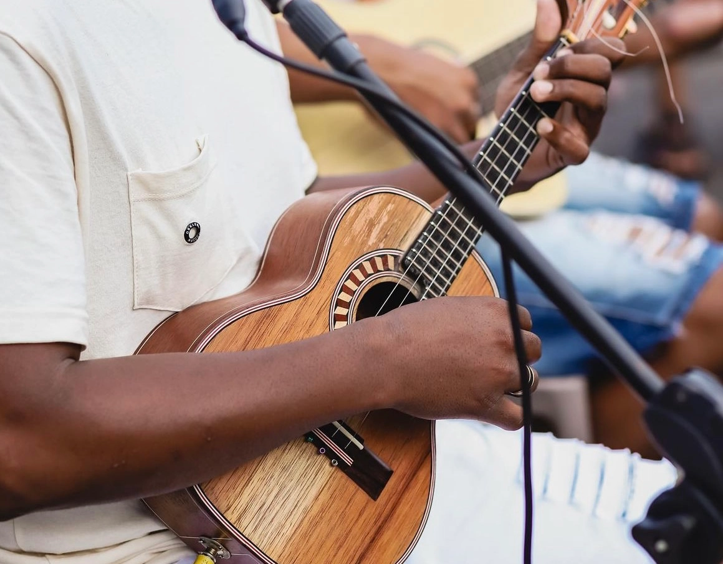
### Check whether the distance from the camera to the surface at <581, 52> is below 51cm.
no

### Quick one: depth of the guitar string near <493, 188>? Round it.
103cm

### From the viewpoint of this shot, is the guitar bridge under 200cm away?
yes

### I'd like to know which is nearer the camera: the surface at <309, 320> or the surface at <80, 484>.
the surface at <80, 484>

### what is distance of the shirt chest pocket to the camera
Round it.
92cm

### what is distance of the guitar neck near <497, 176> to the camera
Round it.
103cm

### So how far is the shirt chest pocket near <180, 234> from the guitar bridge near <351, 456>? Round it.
21cm

